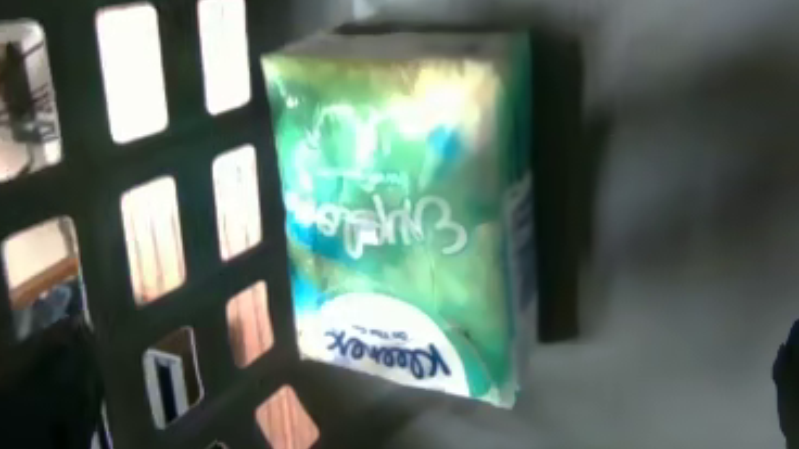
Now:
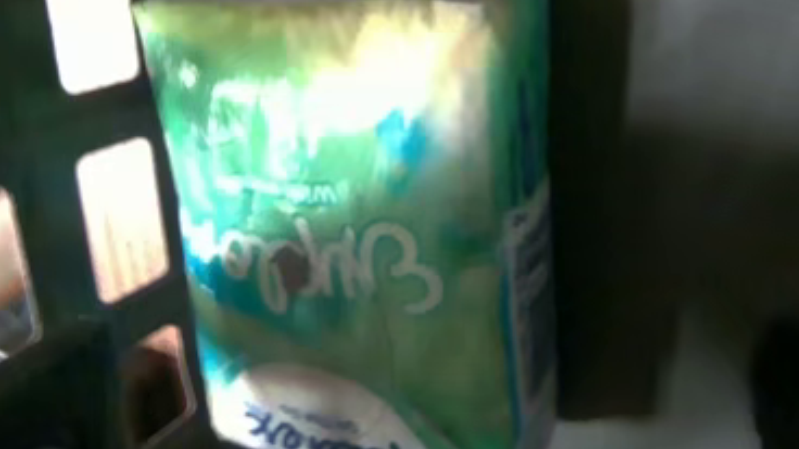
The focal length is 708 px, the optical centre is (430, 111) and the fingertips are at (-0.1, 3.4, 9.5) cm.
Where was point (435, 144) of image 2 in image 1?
[464, 146]
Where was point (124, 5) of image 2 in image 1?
[245, 52]
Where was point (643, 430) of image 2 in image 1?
[595, 344]
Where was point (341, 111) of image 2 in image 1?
[406, 126]
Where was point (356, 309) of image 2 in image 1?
[410, 252]
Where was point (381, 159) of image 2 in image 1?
[429, 156]
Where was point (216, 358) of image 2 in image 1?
[308, 294]
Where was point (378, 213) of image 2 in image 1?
[426, 190]
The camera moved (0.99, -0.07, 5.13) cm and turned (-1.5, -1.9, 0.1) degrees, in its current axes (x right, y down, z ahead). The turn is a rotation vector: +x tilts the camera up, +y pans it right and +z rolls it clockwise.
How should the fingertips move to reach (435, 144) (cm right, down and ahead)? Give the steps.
In image 1: (464, 146)
Lens distortion: small
With the camera's turn undone = (464, 146) rotated by (1.5, 1.9, -0.1) degrees = (488, 127)
Shift in x = 488 - 435 = 53 px
Pixels from centre = 488 - 430 = 58 px
Depth = (focal length · move right - pixels from centre · move ahead) / shift = (708 · 0.99 - 58 · 5.13) / 53 = (700.92 - 297.54) / 53 = 403.38 / 53 = 7.6 cm
Right of the camera = (x - centre x) · depth / focal length = (435 - 430) · 7.6 / 708 = 0.1 cm
Down from the camera = (y - centre y) · depth / focal length = (144 - 111) · 7.6 / 708 = 0.4 cm
From the fingertips = (right, down, depth) - fingertips = (0.1, 0.4, 7.6) - (-0.1, 3.4, 9.5) = (0.2, -3.0, -1.9) cm
If I closed now, would that point be between the fingertips? no
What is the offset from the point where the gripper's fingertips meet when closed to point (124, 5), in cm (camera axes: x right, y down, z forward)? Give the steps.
In image 1: (245, 52)
Lens distortion: small
With the camera's turn undone = (245, 52) rotated by (1.5, 1.9, -0.1) degrees = (269, 34)
Shift in x = 269 - 124 = 145 px
Pixels from centre = 269 - 430 = -161 px
Depth = (focal length · move right - pixels from centre · move ahead) / shift = (708 · 0.99 - (-161) · 5.13) / 145 = (700.92 - (-825.93)) / 145 = 1526.85 / 145 = 10.5 cm
Right of the camera = (x - centre x) · depth / focal length = (124 - 430) · 10.5 / 708 = -4.5 cm
Down from the camera = (y - centre y) · depth / focal length = (5 - 111) · 10.5 / 708 = -1.6 cm
From the fingertips = (right, down, depth) - fingertips = (-4.5, -1.6, 10.5) - (-0.1, 3.4, 9.5) = (-4.4, -5.0, 1.0) cm
If I closed now, would that point be between the fingertips? no
